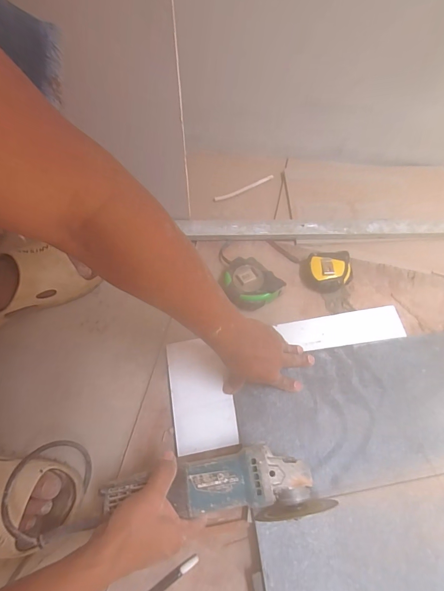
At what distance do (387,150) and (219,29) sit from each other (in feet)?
1.428

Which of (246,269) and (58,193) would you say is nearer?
(58,193)

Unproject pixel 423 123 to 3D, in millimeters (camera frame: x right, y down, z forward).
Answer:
(393, -334, 622)

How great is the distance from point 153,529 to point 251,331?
0.755 feet

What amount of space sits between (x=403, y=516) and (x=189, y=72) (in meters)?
0.727

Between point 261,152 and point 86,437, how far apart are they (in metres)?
0.642

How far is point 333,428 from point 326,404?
0.108 feet

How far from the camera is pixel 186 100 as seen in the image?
617mm

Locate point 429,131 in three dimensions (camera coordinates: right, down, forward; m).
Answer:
(0.413, -0.325, 0.635)

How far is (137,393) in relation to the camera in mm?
511

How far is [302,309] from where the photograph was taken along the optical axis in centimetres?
55.6

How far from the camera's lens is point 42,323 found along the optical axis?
0.555 metres

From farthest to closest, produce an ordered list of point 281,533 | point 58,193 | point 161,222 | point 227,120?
point 227,120
point 281,533
point 161,222
point 58,193

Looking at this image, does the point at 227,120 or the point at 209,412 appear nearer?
the point at 209,412

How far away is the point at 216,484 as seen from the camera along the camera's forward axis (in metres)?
0.369

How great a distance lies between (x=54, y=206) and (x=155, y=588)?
1.525 ft

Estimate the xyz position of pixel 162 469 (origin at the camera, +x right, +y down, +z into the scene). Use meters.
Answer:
(-0.067, 0.197, 0.371)

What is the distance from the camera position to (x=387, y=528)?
15.73 inches

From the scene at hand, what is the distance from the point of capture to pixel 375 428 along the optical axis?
457 mm

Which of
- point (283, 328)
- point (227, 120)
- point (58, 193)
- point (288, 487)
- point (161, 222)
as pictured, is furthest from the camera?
point (227, 120)

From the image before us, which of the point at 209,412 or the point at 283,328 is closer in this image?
the point at 209,412

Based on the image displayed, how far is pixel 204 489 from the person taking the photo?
36.7 cm

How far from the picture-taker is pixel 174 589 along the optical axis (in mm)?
409
